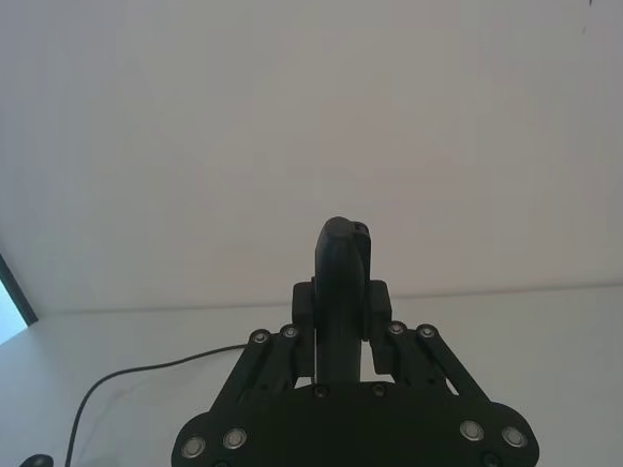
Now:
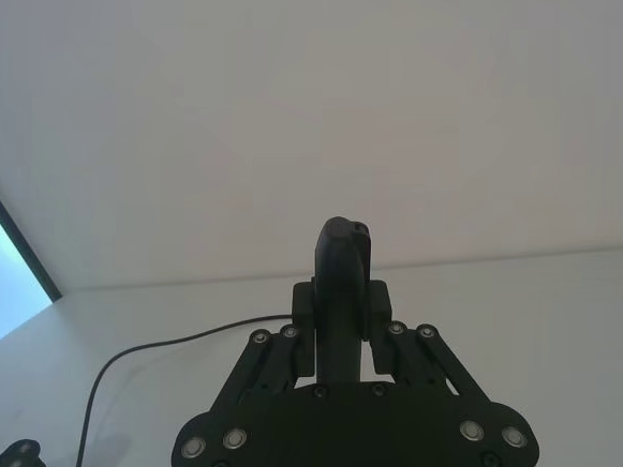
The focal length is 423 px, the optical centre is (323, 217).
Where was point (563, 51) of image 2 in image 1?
[518, 116]
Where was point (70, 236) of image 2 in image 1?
[52, 259]
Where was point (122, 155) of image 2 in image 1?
[113, 185]
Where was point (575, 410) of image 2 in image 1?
hidden
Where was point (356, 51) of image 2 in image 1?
[340, 105]
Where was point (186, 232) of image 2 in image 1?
[170, 260]
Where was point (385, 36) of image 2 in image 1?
[366, 93]
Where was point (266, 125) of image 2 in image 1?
[254, 165]
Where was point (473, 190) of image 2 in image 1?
[440, 231]
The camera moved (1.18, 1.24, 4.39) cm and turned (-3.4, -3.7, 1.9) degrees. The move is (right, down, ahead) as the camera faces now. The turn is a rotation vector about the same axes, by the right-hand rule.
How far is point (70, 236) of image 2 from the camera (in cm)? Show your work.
In image 1: (52, 259)
Lens distortion: small
Without the rotation = (52, 259) rotated by (3.4, 3.7, -1.9) degrees = (91, 241)
Parallax in x = 91 − 70 = 21 px
Pixels from centre = 91 − 323 = -232 px
Depth = (focal length × move right − pixels from centre × move ahead) / parallax = (423 × 1.18 − (-232) × 4.39) / 21 = (499.14 − (-1018.48)) / 21 = 1517.62 / 21 = 72.3 cm
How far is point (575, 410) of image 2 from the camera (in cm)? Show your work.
In image 1: hidden, so can't triangulate
Depth by eye ≈ 30.5 cm
